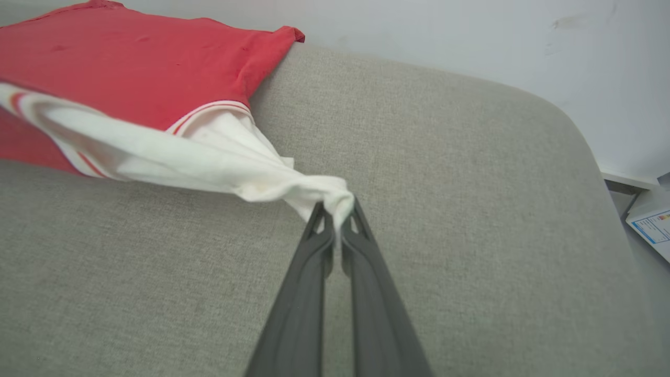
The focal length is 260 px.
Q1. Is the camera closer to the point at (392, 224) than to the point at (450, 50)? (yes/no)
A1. Yes

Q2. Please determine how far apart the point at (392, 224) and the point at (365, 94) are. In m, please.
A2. 0.146 metres

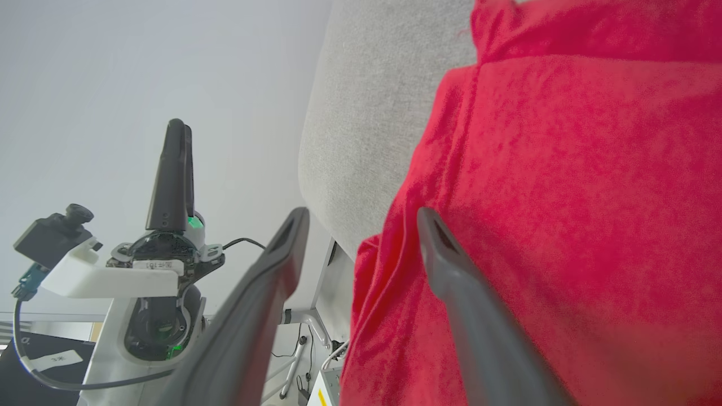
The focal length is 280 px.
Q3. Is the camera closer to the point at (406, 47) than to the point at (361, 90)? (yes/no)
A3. Yes

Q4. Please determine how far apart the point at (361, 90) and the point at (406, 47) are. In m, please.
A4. 0.069 metres

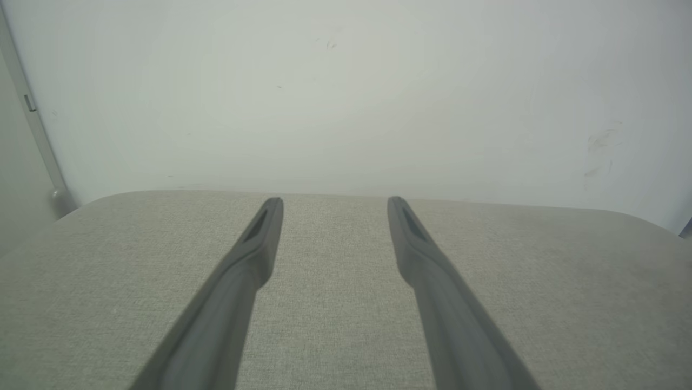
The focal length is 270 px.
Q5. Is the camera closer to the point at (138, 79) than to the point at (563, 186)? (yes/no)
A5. Yes

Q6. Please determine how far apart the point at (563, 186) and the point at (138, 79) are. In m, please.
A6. 1.097 metres

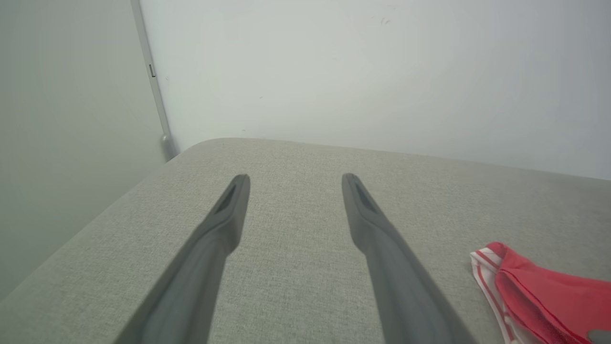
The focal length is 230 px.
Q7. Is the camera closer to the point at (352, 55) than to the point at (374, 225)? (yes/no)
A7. No

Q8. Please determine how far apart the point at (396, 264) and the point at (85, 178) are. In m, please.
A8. 0.727 metres

